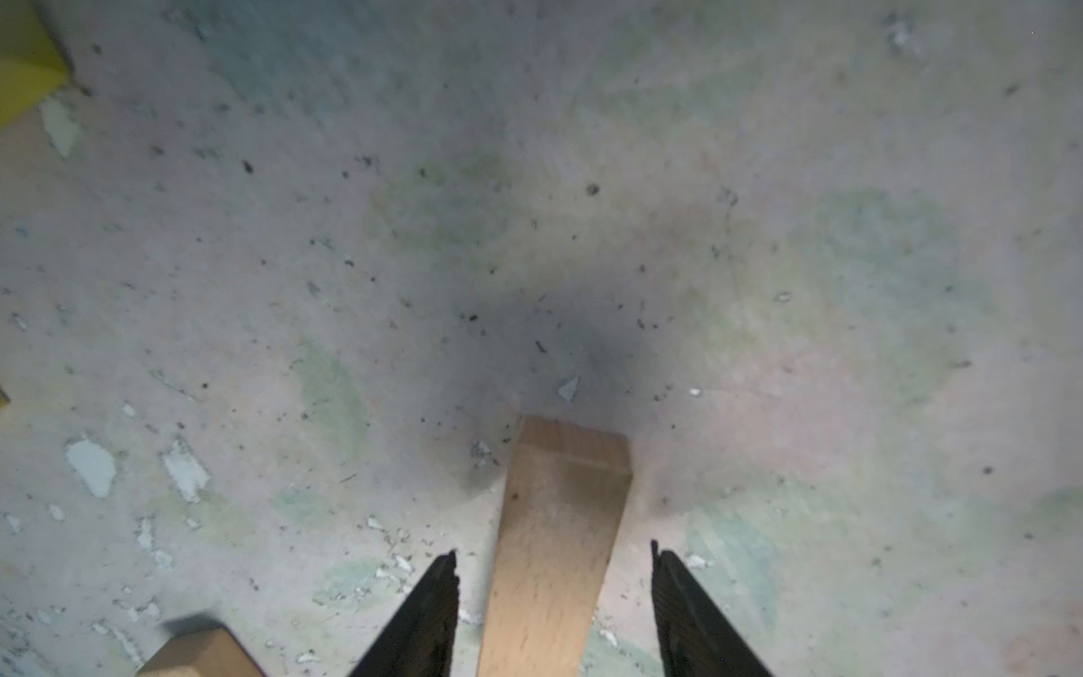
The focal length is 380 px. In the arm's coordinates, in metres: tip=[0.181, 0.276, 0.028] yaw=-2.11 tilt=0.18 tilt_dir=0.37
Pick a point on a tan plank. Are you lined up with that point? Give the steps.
Tan plank: at (557, 528)
Where the gripper would land: (547, 567)
Offset right in the picture ≈ 0.002 m
Offset up in the picture ≈ 0.012 m
Picture right, in the arm's axes = (cos(yaw), sin(yaw)) = (cos(-2.11), sin(-2.11)) = (-0.513, -0.858)
Picture up, in the arm's axes = (-sin(yaw), cos(yaw)) = (0.858, -0.513)
Move = offset right × picture right + offset up × picture up = 0.002 × (-0.513, -0.858) + 0.012 × (0.858, -0.513) = (0.009, -0.008) m
Goal = tip + move = (0.181, 0.276) + (0.009, -0.008) = (0.190, 0.268) m
Length of the move = √(0.009² + (-0.008)²) = 0.012 m
Lined up (within 0.02 m)? 0.012 < 0.02, so yes
